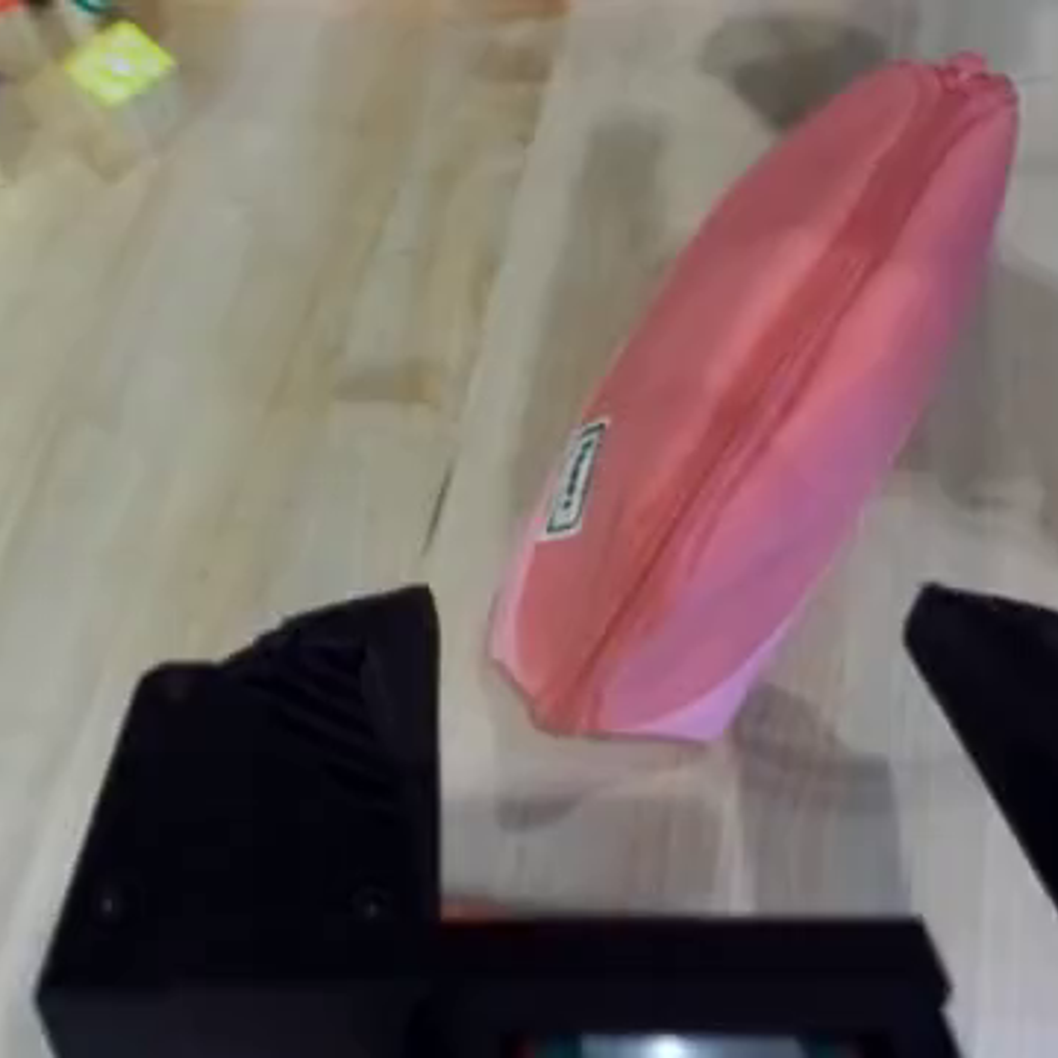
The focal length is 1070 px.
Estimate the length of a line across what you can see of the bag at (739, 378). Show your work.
True size: about 8.4 cm
Edges: (643, 319), (883, 468)
Apparent size = sqrt((883 - 643)^2 + (468 - 319)^2) = 282 px
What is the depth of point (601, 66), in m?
0.422
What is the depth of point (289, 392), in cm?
37.6
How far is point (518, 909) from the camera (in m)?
0.313
